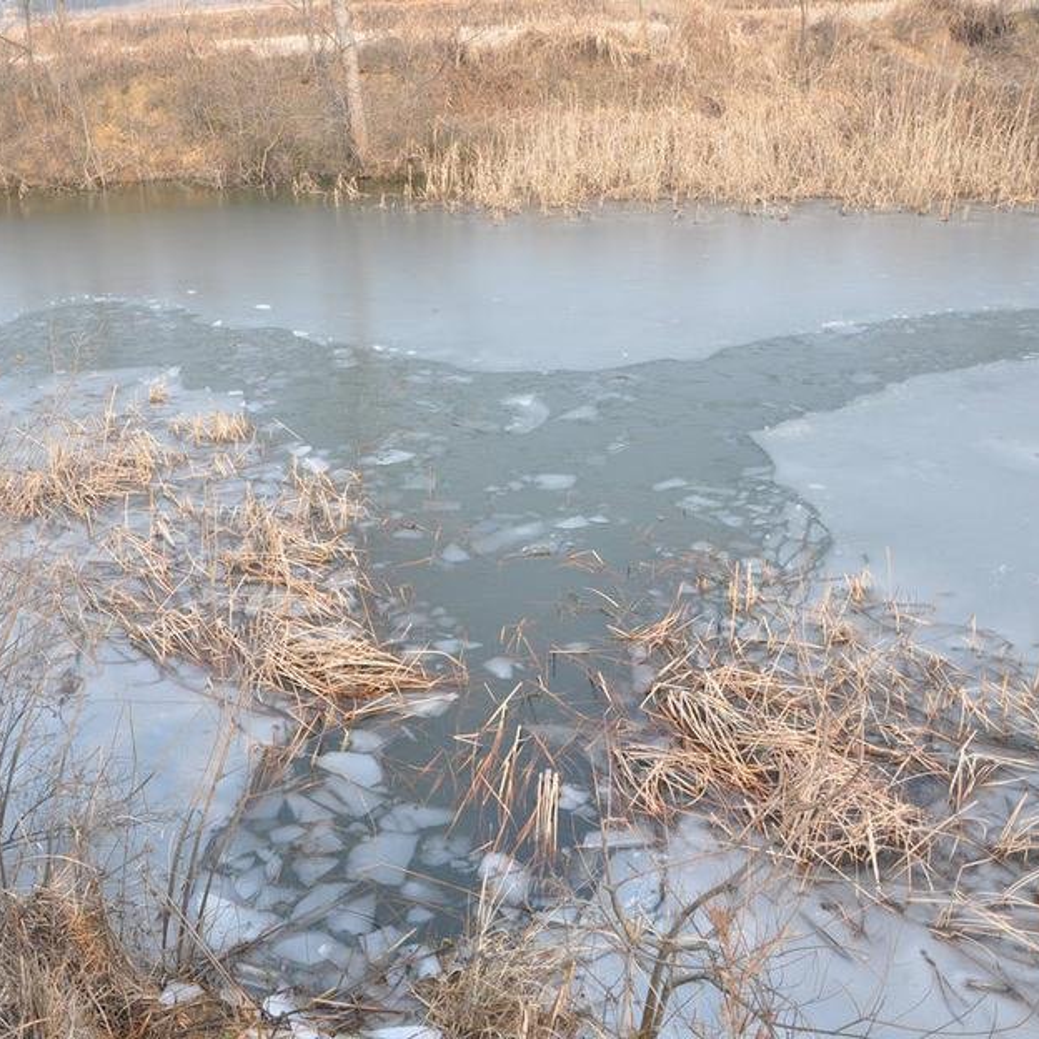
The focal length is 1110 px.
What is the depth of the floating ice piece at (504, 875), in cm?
298.2
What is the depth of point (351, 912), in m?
2.908
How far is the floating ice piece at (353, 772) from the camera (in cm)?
349.6
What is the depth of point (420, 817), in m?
3.250
